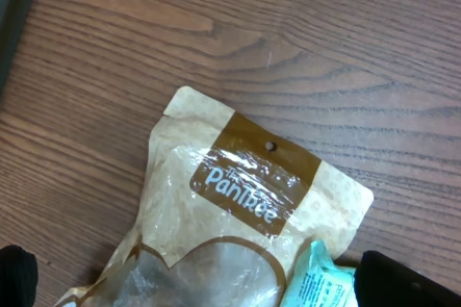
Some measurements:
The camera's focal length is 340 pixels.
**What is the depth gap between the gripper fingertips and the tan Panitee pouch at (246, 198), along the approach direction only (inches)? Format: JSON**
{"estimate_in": 4.5}

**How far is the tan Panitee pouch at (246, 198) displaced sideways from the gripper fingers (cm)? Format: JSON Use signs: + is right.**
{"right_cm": 3.6}

